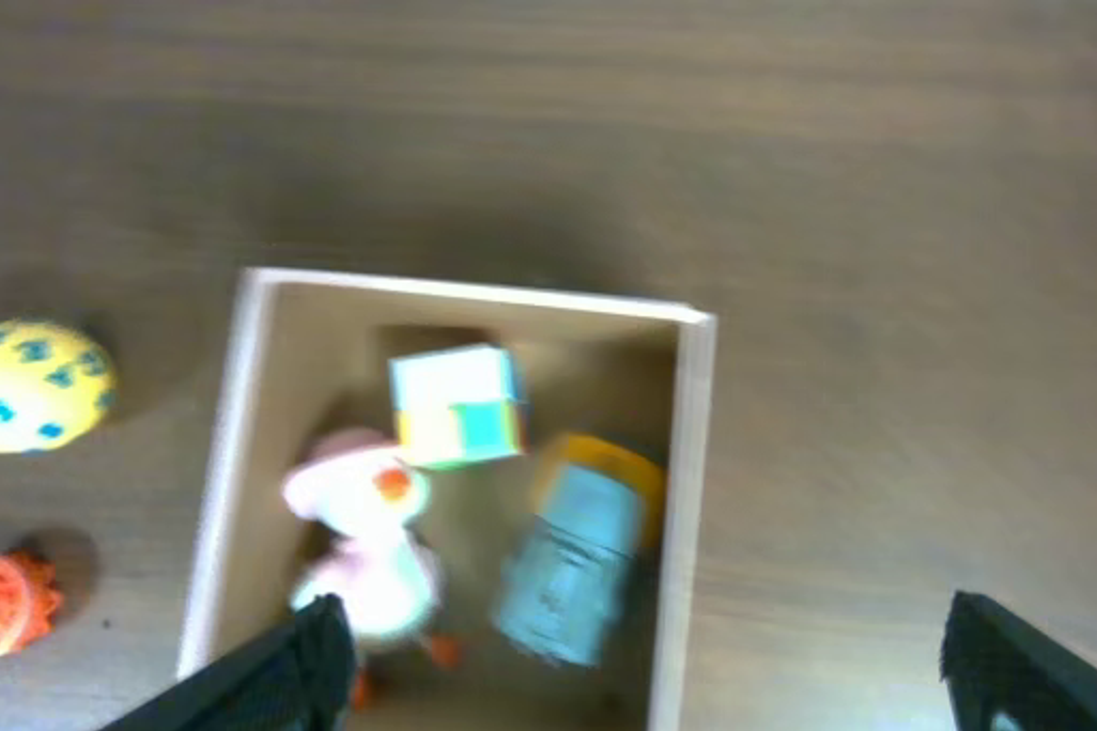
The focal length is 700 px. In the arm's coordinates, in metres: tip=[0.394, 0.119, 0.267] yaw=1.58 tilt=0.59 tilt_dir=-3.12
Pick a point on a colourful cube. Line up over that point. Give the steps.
Colourful cube: pixel (458, 415)
Where the gripper would land: (635, 541)
Gap right in the picture ~ -0.083 m
Gap up in the picture ~ 0.057 m
Picture right, in the arm's axes = (cos(yaw), sin(yaw)) = (cos(1.58), sin(1.58)) = (-0.009, 1.000)
Picture up, in the arm's axes = (-sin(yaw), cos(yaw)) = (-1.000, -0.009)
Move = gap right * picture right + gap up * picture up = -0.083 * (-0.009, 1.000) + 0.057 * (-1.000, -0.009) = (-0.056, -0.084) m
Goal = tip + move = (0.394, 0.119) + (-0.056, -0.084) = (0.338, 0.035) m
Distance to move = sqrt((-0.056)**2 + (-0.084)**2) = 0.101 m
Lined up before the move (within 0.02 m)? 0.101 >= 0.02, so no
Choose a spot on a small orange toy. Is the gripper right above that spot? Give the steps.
Small orange toy: pixel (7, 599)
Where the gripper would land: (635, 541)
Gap right in the picture ~ -0.315 m
Gap up in the picture ~ -0.034 m
Picture right, in the arm's axes = (cos(yaw), sin(yaw)) = (cos(1.58), sin(1.58)) = (-0.009, 1.000)
Picture up, in the arm's axes = (-sin(yaw), cos(yaw)) = (-1.000, -0.009)
Move = gap right * picture right + gap up * picture up = -0.315 * (-0.009, 1.000) + (-0.034) * (-1.000, -0.009) = (0.037, -0.315) m
Goal = tip + move = (0.394, 0.119) + (0.037, -0.315) = (0.431, -0.196) m
Distance to move = sqrt(0.037**2 + (-0.315)**2) = 0.317 m
Lined up (within 0.02 m)? 0.317 >= 0.02, so no
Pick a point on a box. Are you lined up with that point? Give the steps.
Box: pixel (610, 353)
Where the gripper would land: (635, 541)
Gap right in the picture ~ -0.015 m
Gap up in the picture ~ 0.097 m
Picture right, in the arm's axes = (cos(yaw), sin(yaw)) = (cos(1.58), sin(1.58)) = (-0.009, 1.000)
Picture up, in the arm's axes = (-sin(yaw), cos(yaw)) = (-1.000, -0.009)
Move = gap right * picture right + gap up * picture up = -0.015 * (-0.009, 1.000) + 0.097 * (-1.000, -0.009) = (-0.097, -0.016) m
Goal = tip + move = (0.394, 0.119) + (-0.097, -0.016) = (0.297, 0.103) m
Distance to move = sqrt((-0.097)**2 + (-0.016)**2) = 0.098 m
Lined up (within 0.02 m)? 0.098 >= 0.02, so no
